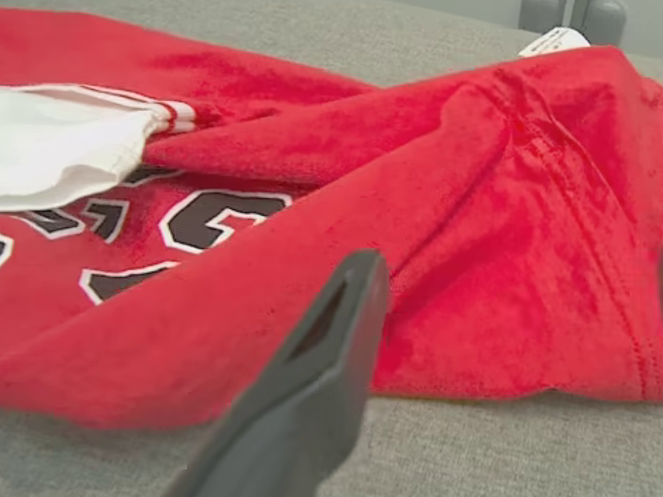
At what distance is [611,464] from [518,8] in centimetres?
58.6

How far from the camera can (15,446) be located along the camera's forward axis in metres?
0.241

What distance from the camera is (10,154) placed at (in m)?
0.264

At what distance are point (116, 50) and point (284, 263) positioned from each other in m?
0.168

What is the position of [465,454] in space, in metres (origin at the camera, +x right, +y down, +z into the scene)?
(0.044, 0.068, 0.224)

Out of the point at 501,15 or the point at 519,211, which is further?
the point at 501,15

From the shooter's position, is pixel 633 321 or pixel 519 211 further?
pixel 519 211

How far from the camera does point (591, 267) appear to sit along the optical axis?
0.754 feet

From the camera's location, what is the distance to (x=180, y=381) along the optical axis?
206mm

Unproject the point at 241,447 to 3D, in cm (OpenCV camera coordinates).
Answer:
(-0.9, 2.1, 7.6)

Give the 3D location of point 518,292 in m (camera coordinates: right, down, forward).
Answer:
(0.066, 0.016, 0.238)

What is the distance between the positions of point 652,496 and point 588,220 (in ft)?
0.319

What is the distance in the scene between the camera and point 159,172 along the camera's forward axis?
0.294m

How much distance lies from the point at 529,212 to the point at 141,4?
0.273 m

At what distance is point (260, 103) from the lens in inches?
12.59

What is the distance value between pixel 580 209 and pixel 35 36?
266 millimetres

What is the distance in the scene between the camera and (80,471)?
0.234 m

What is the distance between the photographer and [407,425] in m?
0.232

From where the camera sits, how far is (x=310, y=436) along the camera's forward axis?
0.081 metres

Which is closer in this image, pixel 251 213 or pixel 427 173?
pixel 427 173

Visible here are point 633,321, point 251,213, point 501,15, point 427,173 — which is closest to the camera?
point 633,321

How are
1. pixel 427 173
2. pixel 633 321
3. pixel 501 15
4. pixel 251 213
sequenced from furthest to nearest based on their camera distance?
pixel 501 15 → pixel 251 213 → pixel 427 173 → pixel 633 321

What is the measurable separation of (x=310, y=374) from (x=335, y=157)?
0.193m
